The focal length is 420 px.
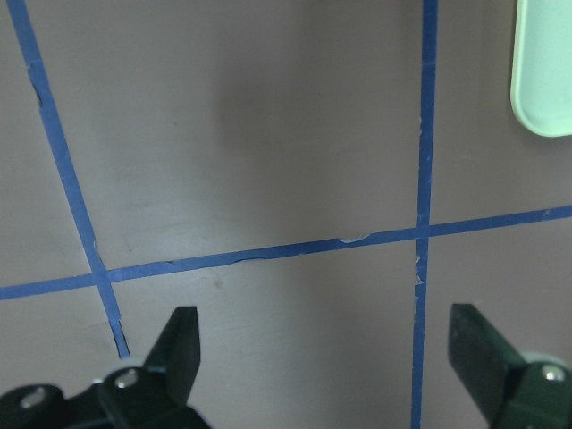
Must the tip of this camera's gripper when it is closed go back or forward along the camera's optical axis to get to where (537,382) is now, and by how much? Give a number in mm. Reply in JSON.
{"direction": "back", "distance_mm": 64}

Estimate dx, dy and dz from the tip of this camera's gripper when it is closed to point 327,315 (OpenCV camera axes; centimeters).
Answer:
(1.6, 4.4, 17.5)

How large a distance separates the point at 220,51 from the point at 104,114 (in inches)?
3.22

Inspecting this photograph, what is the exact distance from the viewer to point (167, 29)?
0.24 m

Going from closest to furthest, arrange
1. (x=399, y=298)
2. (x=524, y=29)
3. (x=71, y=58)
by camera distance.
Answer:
(x=71, y=58), (x=524, y=29), (x=399, y=298)

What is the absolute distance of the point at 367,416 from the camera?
15.01 inches

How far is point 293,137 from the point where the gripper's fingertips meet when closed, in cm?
14.9

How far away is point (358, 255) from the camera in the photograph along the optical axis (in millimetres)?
317

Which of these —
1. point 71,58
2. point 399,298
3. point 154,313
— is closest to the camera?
point 71,58

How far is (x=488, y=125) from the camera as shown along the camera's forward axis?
11.47 inches

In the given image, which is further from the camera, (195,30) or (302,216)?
(302,216)

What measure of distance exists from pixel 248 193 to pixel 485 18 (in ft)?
0.62

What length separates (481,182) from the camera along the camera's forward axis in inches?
12.10

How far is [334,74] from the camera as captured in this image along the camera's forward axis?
26.6 centimetres

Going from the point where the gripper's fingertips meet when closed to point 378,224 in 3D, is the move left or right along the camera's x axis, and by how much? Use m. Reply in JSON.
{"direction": "right", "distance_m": 0.052}

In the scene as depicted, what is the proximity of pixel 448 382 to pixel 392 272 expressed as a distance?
0.442 feet

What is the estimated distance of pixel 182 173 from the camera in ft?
0.91

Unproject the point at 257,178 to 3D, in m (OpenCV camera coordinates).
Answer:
(-0.024, -0.024, 0.286)

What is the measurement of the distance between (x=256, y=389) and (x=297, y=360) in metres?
0.04

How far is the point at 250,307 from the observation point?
0.32 meters

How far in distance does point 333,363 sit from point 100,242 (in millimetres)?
209

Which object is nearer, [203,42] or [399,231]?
[203,42]

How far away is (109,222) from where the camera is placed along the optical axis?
11.19 inches

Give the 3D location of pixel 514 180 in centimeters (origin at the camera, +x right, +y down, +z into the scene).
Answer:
(16.4, -2.4, 31.0)

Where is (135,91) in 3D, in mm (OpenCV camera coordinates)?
(-97, -74, 255)

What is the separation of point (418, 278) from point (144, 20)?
264mm
